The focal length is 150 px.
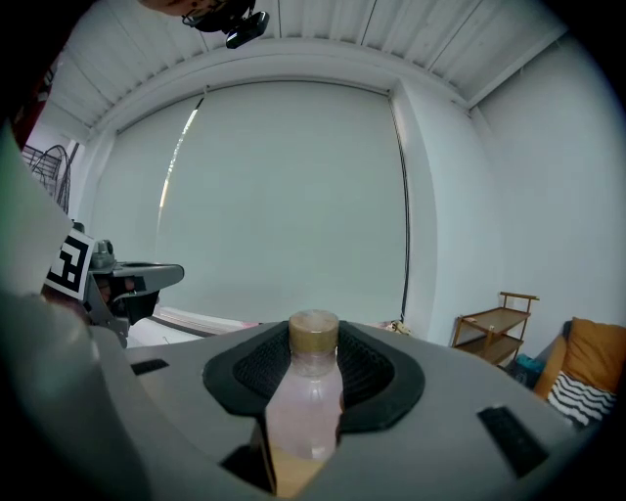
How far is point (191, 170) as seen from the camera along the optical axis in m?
0.794

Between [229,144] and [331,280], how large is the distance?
1.137 meters

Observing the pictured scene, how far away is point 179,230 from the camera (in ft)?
2.544

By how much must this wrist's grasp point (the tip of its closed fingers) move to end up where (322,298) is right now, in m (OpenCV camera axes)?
(0.056, 0.242, 0.724)

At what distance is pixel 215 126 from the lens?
0.817m

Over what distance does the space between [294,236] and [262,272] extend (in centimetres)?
27.7

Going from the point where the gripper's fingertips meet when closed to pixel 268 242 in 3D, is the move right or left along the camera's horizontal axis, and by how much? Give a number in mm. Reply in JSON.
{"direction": "left", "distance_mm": 250}

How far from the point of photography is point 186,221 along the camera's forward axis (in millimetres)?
782

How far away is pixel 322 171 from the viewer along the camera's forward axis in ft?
2.828

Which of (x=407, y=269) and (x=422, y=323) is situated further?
(x=407, y=269)

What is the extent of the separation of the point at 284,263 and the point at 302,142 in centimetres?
79.8

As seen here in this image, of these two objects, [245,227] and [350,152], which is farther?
[350,152]

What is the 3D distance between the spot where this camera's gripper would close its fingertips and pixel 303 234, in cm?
74.4

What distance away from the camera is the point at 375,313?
0.856 meters

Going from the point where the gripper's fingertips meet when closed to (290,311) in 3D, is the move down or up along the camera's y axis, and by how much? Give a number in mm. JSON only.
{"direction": "down", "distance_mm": 315}

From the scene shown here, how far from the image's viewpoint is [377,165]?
0.898 meters

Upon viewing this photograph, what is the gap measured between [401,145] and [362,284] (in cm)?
110.7

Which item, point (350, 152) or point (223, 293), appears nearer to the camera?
point (223, 293)

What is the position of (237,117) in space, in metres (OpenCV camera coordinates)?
(-0.582, -0.990, 0.832)

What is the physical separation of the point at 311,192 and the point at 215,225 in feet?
2.019

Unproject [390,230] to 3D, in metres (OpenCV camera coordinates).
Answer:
(0.495, -0.113, 0.885)

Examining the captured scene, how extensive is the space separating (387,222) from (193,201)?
1278 millimetres

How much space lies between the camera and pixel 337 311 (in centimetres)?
83.5

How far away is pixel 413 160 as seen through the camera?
2.739ft

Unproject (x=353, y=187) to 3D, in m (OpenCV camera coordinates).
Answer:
(0.250, -0.381, 0.875)
